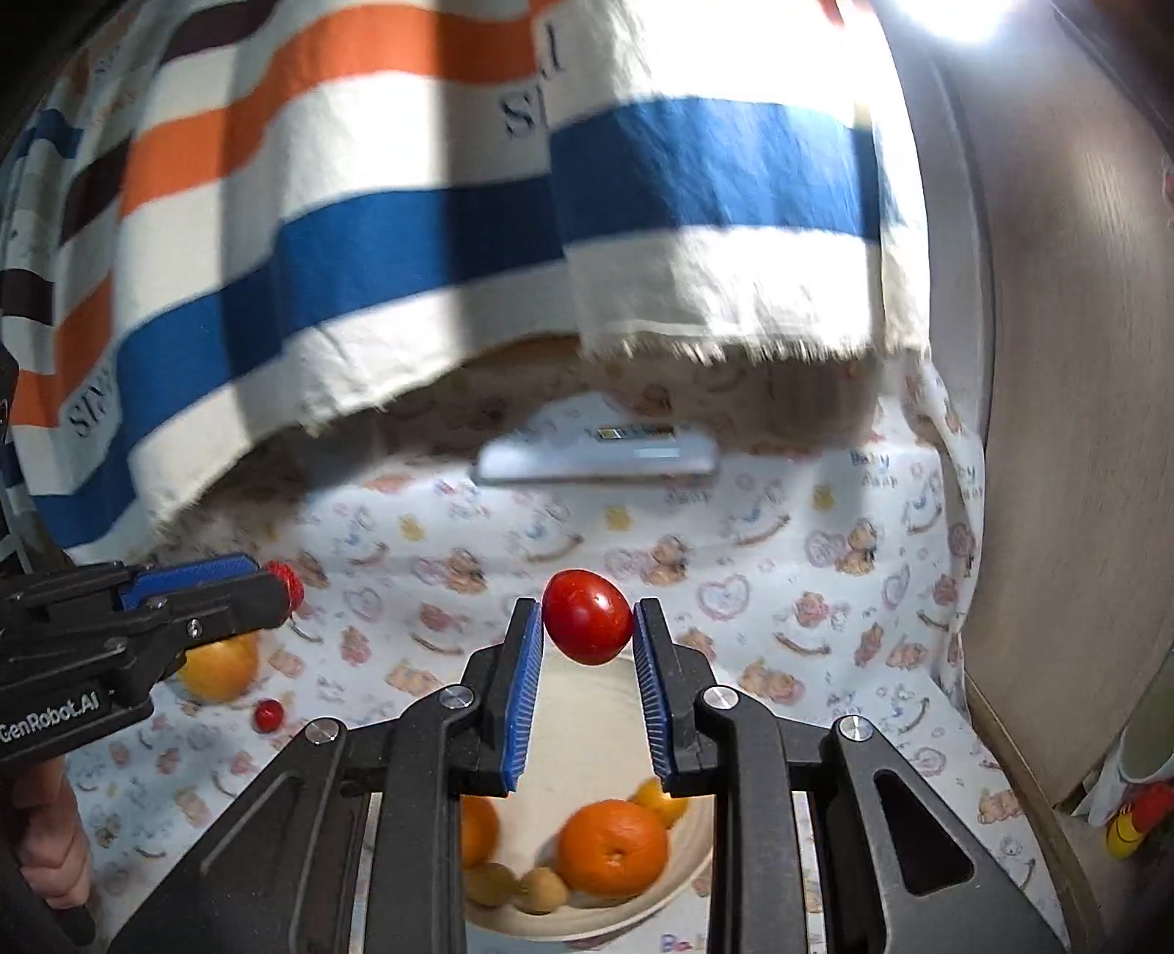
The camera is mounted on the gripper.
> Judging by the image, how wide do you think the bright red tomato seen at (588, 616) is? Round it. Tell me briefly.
Best guess: 3 cm.
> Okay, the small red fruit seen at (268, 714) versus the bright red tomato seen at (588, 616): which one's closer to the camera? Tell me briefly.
The bright red tomato is closer to the camera.
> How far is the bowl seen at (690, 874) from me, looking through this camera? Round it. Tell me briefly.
Looks like 14 cm.
